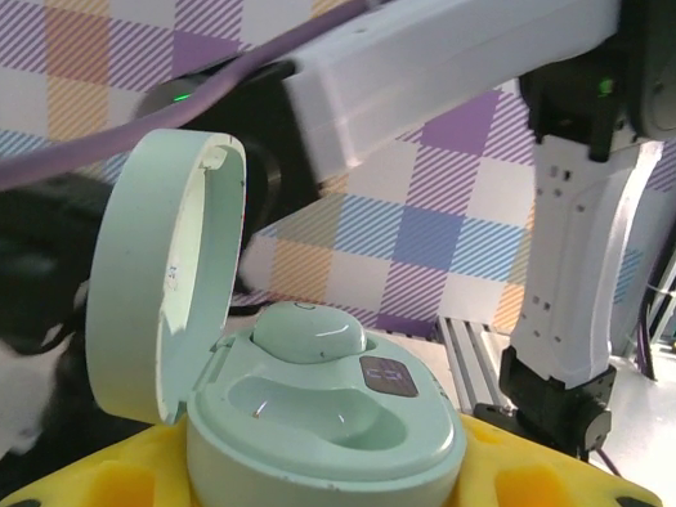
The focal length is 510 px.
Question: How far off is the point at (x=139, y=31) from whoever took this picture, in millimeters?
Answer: Its depth is about 662 mm.

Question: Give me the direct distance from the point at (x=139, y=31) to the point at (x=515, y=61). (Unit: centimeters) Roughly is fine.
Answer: approx 58 cm

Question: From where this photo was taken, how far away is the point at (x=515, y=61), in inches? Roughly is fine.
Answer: I'd say 10 in.

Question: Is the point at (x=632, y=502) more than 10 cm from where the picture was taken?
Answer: No

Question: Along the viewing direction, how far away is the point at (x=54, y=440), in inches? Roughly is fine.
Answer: I'd say 9 in.

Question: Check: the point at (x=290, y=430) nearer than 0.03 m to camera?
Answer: No

